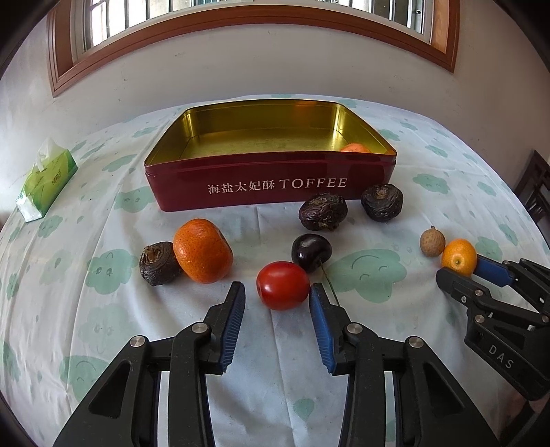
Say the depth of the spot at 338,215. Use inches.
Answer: 6.0 inches or so.
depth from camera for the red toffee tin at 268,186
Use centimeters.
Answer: Roughly 17.6 centimeters.
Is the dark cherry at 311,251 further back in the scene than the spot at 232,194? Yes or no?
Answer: No.
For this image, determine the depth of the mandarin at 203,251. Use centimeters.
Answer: I'd say 11.6 centimeters.
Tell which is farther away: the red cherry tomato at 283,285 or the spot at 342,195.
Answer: Farther: the spot at 342,195
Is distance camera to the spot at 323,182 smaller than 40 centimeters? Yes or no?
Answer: Yes.
